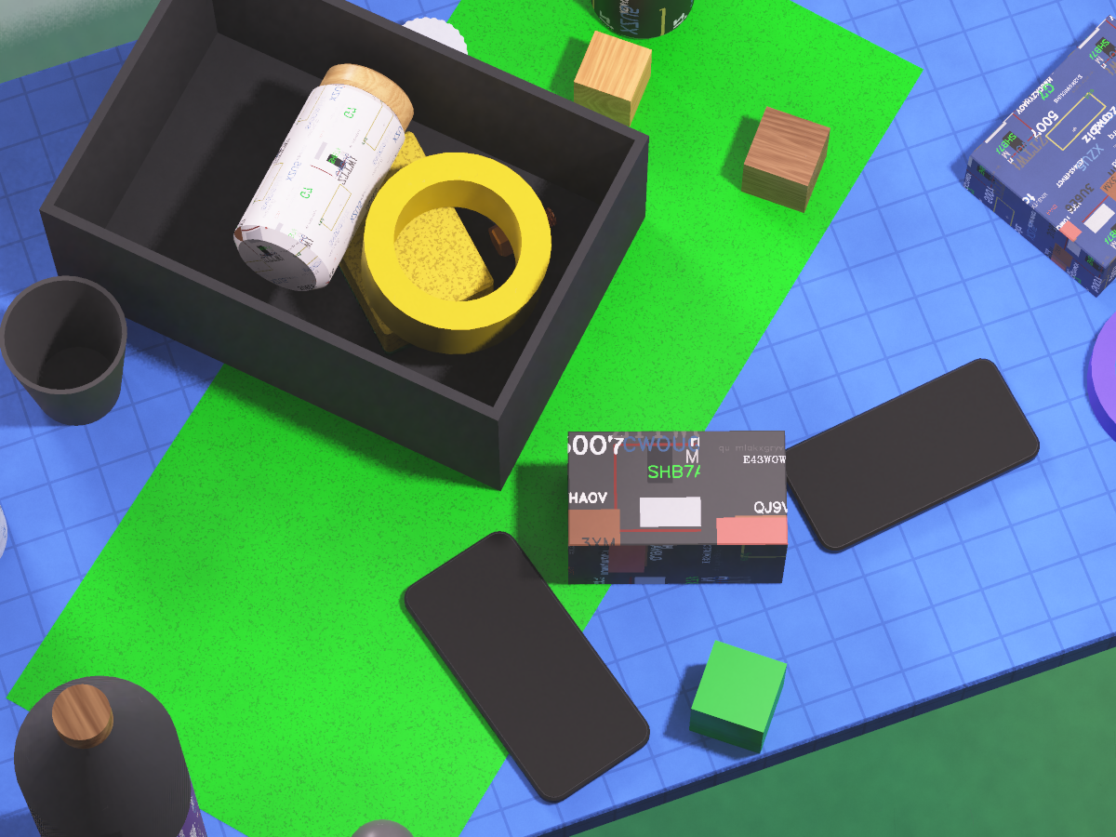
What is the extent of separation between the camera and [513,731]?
8.239 ft

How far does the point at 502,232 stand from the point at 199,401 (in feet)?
0.692

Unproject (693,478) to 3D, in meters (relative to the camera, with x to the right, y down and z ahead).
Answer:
(0.079, 0.035, 2.499)

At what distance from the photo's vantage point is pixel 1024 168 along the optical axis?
102.20 inches

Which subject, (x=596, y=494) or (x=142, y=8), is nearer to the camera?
(x=596, y=494)

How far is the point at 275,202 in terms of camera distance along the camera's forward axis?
252.2 cm

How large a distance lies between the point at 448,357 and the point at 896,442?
10.84 inches

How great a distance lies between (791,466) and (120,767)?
20.56 inches

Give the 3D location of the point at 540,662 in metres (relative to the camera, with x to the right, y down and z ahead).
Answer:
(-0.010, 0.144, 2.526)

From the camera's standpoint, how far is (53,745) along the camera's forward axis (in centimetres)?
222.8

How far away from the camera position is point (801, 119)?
8.575 feet

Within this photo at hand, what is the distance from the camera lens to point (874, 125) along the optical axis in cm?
265.8

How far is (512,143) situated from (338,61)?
12.0cm

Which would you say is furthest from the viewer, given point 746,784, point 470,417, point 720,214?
point 746,784

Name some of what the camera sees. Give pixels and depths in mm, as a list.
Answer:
- cube [613,77]: 2628 mm

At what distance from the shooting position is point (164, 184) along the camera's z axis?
8.663ft

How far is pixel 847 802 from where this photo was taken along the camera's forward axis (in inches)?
132.38

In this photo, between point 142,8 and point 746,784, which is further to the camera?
point 746,784
